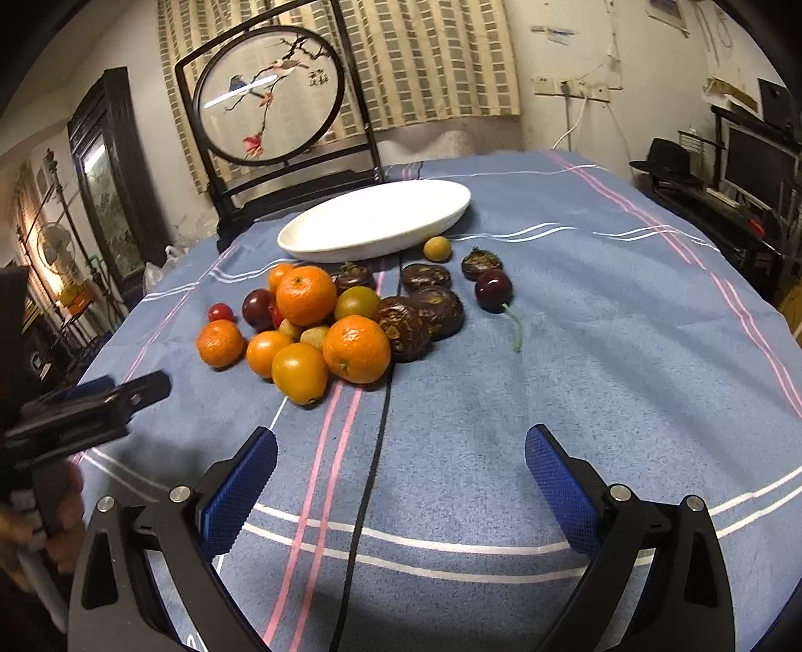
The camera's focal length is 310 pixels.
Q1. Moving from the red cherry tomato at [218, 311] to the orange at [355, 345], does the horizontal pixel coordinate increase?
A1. yes

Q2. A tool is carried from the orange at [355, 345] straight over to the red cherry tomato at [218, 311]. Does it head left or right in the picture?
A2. left

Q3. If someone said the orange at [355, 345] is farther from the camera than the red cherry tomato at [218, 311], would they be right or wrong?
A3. wrong

